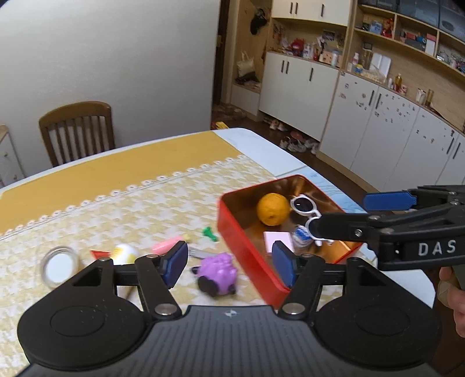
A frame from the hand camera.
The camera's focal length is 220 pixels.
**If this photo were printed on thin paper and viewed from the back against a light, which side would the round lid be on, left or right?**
right

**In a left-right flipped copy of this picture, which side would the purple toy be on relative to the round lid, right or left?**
left

